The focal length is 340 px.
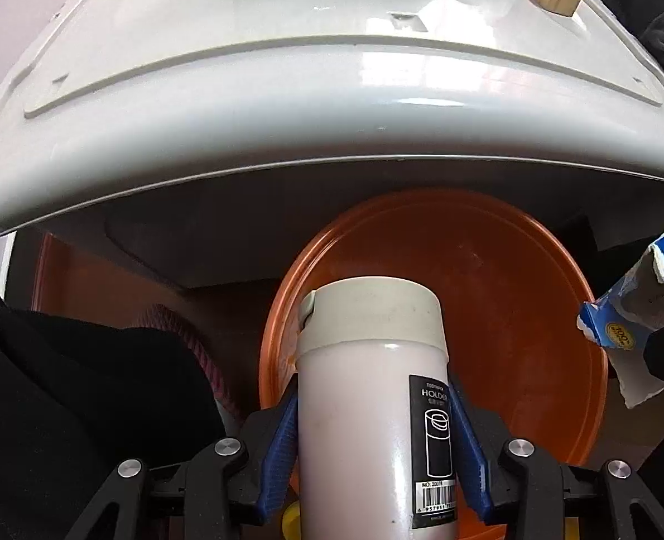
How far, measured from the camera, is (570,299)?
19.8 centimetres

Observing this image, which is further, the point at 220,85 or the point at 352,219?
the point at 352,219

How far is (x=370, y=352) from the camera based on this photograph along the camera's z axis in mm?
82

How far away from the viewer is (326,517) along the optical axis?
0.070 m

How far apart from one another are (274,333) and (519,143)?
0.522ft

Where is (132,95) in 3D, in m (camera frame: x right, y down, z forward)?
(-0.104, -0.089, 0.136)

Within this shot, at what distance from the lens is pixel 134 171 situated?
0.415ft

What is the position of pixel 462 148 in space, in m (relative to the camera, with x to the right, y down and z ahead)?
(0.057, -0.056, 0.140)

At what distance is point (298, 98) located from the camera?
0.433 ft

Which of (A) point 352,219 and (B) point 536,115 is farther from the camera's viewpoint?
(A) point 352,219

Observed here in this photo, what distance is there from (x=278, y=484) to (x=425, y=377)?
0.152ft

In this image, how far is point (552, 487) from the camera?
4.9 centimetres

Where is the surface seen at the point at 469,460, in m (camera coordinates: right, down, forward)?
(0.033, 0.046, 0.069)

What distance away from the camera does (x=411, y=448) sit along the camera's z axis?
0.073m

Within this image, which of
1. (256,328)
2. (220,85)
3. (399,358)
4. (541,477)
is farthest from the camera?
(256,328)

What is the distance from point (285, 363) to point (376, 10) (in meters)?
0.217

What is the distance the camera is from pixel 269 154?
0.134 m

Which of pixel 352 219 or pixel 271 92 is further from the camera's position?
pixel 352 219

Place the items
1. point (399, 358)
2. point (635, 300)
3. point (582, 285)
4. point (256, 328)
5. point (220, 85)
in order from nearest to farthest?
point (399, 358) < point (635, 300) < point (220, 85) < point (582, 285) < point (256, 328)

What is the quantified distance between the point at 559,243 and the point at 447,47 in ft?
0.472

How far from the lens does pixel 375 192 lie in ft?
0.680

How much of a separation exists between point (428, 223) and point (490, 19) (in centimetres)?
16.2

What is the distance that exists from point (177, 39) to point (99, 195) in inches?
4.05
